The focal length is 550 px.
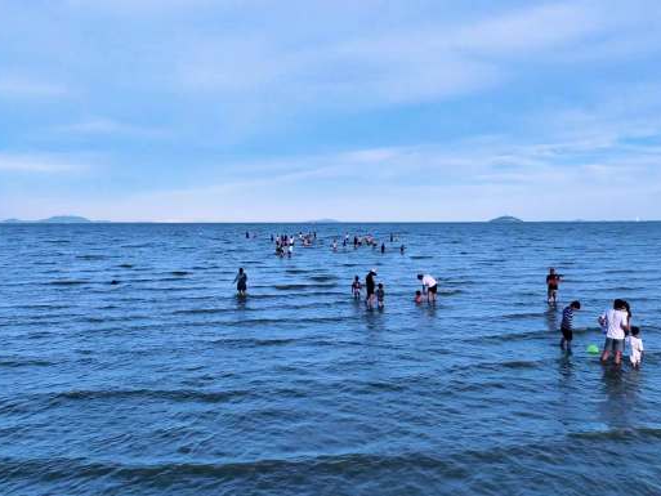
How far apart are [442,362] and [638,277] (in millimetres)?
29058

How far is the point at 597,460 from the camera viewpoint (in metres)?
9.72

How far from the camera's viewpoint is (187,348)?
18.7 m

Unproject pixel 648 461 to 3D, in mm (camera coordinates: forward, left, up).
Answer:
(9667, -5696, -3830)

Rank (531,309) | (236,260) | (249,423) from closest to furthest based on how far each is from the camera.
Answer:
(249,423) → (531,309) → (236,260)

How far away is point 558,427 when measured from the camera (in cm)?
1120

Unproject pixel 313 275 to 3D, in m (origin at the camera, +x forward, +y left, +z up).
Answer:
(42.89, 1.29, -2.12)

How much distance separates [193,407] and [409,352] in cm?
741

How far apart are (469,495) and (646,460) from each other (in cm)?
360

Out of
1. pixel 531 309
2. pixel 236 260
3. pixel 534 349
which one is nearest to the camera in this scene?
pixel 534 349

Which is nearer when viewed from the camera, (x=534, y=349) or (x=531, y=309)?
(x=534, y=349)

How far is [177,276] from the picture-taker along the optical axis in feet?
140

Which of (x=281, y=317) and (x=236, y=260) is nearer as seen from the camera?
(x=281, y=317)

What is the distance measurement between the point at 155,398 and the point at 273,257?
50530 millimetres

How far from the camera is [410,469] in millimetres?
9519

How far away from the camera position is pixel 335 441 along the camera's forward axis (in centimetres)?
1072

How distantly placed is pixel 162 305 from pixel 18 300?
8194 mm

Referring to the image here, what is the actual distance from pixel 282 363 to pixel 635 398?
30.9 feet

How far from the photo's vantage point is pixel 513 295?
30.5 metres

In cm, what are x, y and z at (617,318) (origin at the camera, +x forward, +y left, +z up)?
(1501, -797, -197)

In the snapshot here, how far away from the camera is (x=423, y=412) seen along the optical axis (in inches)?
477

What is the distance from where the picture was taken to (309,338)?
66.3 ft
